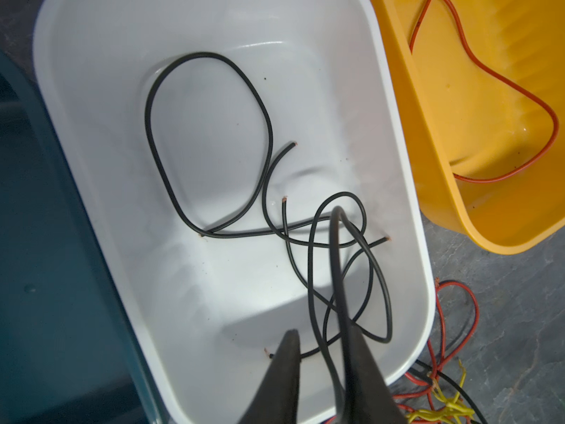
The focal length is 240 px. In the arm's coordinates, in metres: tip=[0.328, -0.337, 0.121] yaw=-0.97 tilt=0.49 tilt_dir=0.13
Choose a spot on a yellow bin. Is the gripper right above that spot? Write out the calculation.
Yellow bin: pixel (475, 128)
Where the gripper would land: (285, 271)
Error right in the picture: about 0.180 m
Error up in the picture: about 0.117 m
Picture right, in the arm's axes = (cos(yaw), sin(yaw)) = (cos(-0.97), sin(-0.97)) = (0.565, -0.825)
Picture up, in the arm's axes = (-sin(yaw), cos(yaw)) = (0.825, 0.565)
Move = error right * picture right + error up * picture up = 0.180 * (0.565, -0.825) + 0.117 * (0.825, 0.565) = (0.198, -0.082) m
New position = tip + move = (0.328, -0.337) + (0.198, -0.082) = (0.526, -0.419) m
Distance to move = sqrt(0.198^2 + (-0.082)^2) = 0.214 m
Lined up (within 0.02 m)? 0.214 >= 0.02, so no
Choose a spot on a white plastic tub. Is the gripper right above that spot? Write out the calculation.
White plastic tub: pixel (213, 296)
Where the gripper would land: (285, 271)
Error right in the picture: about -0.056 m
Error up in the picture: about -0.014 m
Picture right, in the arm's axes = (cos(yaw), sin(yaw)) = (cos(-0.97), sin(-0.97)) = (0.565, -0.825)
Picture up, in the arm's axes = (-sin(yaw), cos(yaw)) = (0.825, 0.565)
Move = error right * picture right + error up * picture up = -0.056 * (0.565, -0.825) + (-0.014) * (0.825, 0.565) = (-0.043, 0.038) m
New position = tip + move = (0.328, -0.337) + (-0.043, 0.038) = (0.285, -0.299) m
Distance to move = sqrt((-0.043)^2 + 0.038^2) = 0.057 m
Lined up (within 0.02 m)? 0.057 >= 0.02, so no
